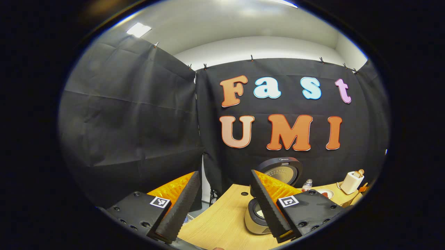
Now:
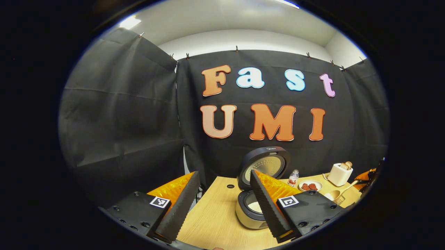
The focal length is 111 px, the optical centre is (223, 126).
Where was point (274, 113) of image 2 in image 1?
[291, 123]
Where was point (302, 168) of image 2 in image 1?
[318, 178]
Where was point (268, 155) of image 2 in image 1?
[280, 165]
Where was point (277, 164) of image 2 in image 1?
[289, 174]
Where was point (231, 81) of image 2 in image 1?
[248, 91]
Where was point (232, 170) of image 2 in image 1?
[248, 179]
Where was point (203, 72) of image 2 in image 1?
[221, 83]
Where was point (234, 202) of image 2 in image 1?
[244, 208]
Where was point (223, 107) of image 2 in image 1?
[241, 118]
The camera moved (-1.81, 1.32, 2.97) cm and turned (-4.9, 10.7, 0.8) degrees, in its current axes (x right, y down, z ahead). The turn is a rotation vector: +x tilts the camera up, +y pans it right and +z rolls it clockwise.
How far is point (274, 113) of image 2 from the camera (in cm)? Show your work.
Match in image 1: (291, 123)
Lens distortion: too large to triangulate
Depth ≈ 76.1 cm
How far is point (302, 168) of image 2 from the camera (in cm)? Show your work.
Match in image 1: (318, 178)
Lens distortion: too large to triangulate
Depth ≈ 70.1 cm
